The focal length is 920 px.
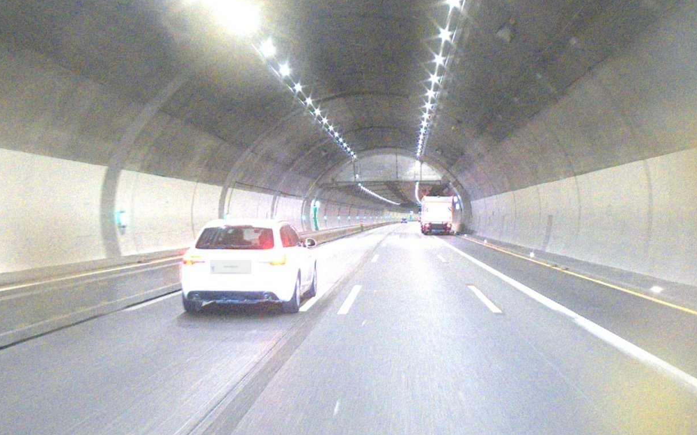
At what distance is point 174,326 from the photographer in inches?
518

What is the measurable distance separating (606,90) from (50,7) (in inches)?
555

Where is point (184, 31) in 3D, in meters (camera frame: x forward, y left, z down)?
(27.56, 4.80, -5.20)

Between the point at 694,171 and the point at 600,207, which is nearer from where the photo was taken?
the point at 694,171

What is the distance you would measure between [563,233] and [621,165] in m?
10.7

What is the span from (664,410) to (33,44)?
1808 cm

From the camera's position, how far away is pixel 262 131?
2001 inches

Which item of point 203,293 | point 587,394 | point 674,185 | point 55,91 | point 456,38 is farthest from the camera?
point 456,38

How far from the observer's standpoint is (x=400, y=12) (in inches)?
1213

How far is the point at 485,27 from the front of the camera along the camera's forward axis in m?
28.5

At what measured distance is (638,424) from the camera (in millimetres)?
6826

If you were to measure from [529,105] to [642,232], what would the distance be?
10.3 meters

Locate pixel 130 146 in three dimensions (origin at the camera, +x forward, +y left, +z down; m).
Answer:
(32.96, 7.57, -2.35)

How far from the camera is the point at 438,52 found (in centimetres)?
3583

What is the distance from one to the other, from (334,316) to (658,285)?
9.01 meters

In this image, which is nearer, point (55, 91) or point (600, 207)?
point (55, 91)

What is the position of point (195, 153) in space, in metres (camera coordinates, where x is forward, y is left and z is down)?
(41.86, 6.82, -2.72)

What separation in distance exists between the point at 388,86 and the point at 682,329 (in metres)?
37.2

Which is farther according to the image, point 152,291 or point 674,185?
point 674,185

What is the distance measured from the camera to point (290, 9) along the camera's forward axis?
1192 inches

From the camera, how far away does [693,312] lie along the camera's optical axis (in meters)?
15.0

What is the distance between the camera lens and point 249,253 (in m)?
13.2

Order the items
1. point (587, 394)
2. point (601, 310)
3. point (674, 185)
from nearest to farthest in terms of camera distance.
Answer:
point (587, 394) < point (601, 310) < point (674, 185)
